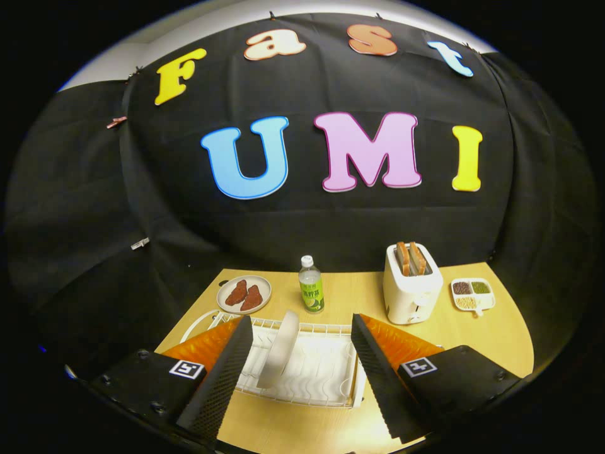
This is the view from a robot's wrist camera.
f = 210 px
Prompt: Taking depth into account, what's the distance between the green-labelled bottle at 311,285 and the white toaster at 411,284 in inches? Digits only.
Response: 9.6

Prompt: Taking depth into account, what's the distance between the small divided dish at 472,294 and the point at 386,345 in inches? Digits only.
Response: 24.3

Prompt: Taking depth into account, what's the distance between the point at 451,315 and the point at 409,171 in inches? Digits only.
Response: 21.4

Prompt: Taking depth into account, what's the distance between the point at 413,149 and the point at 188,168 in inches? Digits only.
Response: 32.7

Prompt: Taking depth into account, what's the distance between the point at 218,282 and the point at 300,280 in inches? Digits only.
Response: 16.7

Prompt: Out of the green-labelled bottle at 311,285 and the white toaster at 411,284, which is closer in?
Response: white toaster

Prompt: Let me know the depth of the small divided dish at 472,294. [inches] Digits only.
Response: 17.5

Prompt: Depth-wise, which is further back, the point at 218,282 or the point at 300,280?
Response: point at 218,282

